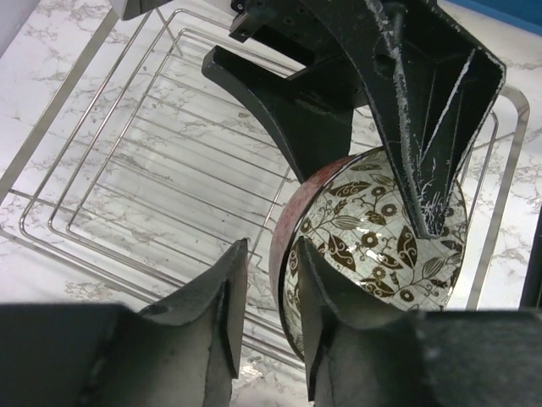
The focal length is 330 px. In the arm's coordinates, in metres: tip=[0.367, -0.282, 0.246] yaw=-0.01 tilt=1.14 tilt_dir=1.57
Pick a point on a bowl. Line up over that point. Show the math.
Bowl: pixel (349, 209)
Going straight down, the gripper lands at: (272, 246)
Error right in the image: about 0.041 m
Error up in the image: about 0.022 m
Image right, in the arm's axes = (cos(yaw), sin(yaw)) = (cos(-0.01), sin(-0.01)) = (1.000, -0.010)
Image up, in the arm's axes = (-sin(yaw), cos(yaw)) = (0.010, 1.000)
Move = error right * image right + error up * image up = 0.041 * (1.000, -0.010) + 0.022 * (0.010, 1.000) = (0.041, 0.022) m
Goal = tip + move = (0.367, -0.282) + (0.041, 0.022) = (0.408, -0.260) m
Distance to move = sqrt(0.041^2 + 0.022^2) = 0.047 m
Lined up already (within 0.02 m)? 0.047 >= 0.02, so no
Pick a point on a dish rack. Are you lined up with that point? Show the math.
Dish rack: pixel (166, 173)
Going straight down, the gripper lands at: (272, 246)
Error right in the image: about -0.130 m
Error up in the image: about 0.118 m
Image right, in the arm's axes = (cos(yaw), sin(yaw)) = (cos(-0.01), sin(-0.01)) = (1.000, -0.010)
Image up, in the arm's axes = (-sin(yaw), cos(yaw)) = (0.010, 1.000)
Move = error right * image right + error up * image up = -0.130 * (1.000, -0.010) + 0.118 * (0.010, 1.000) = (-0.129, 0.119) m
Goal = tip + move = (0.367, -0.282) + (-0.129, 0.119) = (0.238, -0.163) m
Distance to move = sqrt((-0.129)^2 + 0.119^2) = 0.176 m
Lined up (within 0.02 m)? 0.176 >= 0.02, so no
